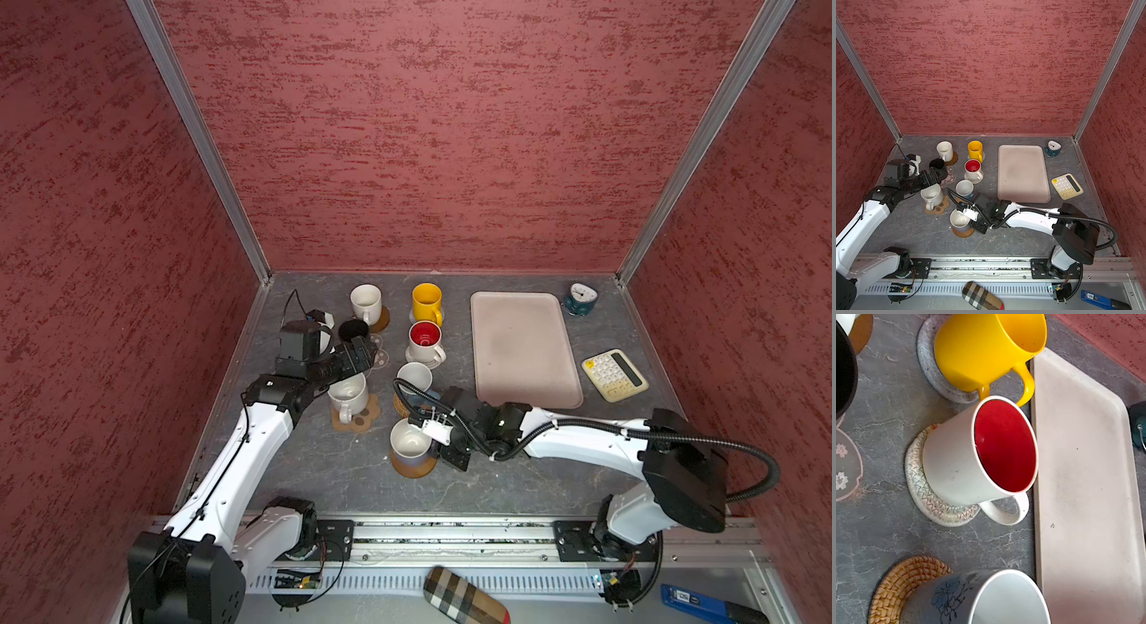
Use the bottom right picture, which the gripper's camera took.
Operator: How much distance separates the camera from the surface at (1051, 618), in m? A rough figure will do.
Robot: roughly 0.42 m
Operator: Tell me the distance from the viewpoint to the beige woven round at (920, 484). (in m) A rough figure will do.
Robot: roughly 0.32 m
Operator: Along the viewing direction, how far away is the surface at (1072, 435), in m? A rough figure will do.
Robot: roughly 0.54 m
